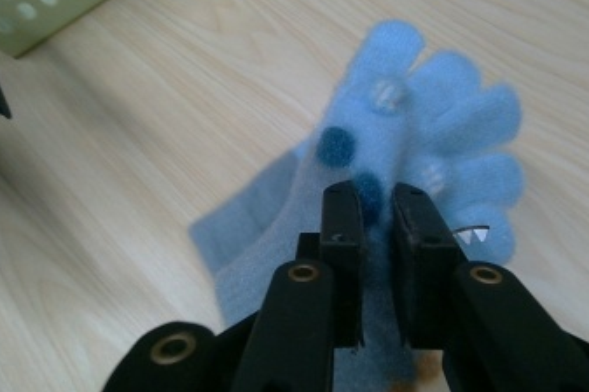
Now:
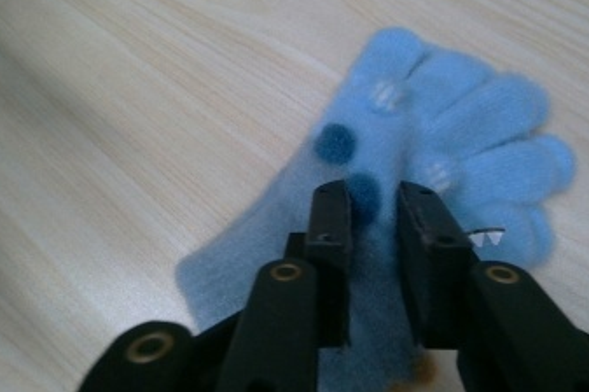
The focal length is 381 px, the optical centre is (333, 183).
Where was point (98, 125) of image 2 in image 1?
[139, 132]
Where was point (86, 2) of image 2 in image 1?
[137, 44]
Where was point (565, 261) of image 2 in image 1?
hidden
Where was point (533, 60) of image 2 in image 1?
hidden
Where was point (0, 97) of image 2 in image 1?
[70, 106]
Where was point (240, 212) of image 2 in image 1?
[232, 199]
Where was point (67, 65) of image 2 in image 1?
[120, 88]
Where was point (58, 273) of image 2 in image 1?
[103, 230]
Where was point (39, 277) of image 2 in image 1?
[89, 231]
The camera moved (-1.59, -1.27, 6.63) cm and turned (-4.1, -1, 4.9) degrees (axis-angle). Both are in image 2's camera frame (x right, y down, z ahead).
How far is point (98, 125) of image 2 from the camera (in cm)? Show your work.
Match in image 1: (139, 132)
Lens distortion: small
With the camera's turn undone = (139, 132) rotated by (4.1, 1, -4.9) degrees = (140, 121)
Shift in x = 140 - 98 = 42 px
Pixels from centre = 140 - 333 = -193 px
Depth = (focal length · move right - pixels from centre · move ahead) / shift = (381 · (-1.59) - (-193) · 6.63) / 42 = (-605.79 - (-1279.59)) / 42 = 673.8 / 42 = 16.0 cm
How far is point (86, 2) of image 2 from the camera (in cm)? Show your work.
Match in image 1: (137, 44)
Lens distortion: small
With the camera's turn undone = (137, 44) rotated by (4.1, 1, -4.9) degrees = (128, 31)
Shift in x = 128 - 86 = 42 px
Pixels from centre = 128 - 333 = -205 px
Depth = (focal length · move right - pixels from centre · move ahead) / shift = (381 · (-1.59) - (-205) · 6.63) / 42 = (-605.79 - (-1359.15)) / 42 = 753.36 / 42 = 17.9 cm
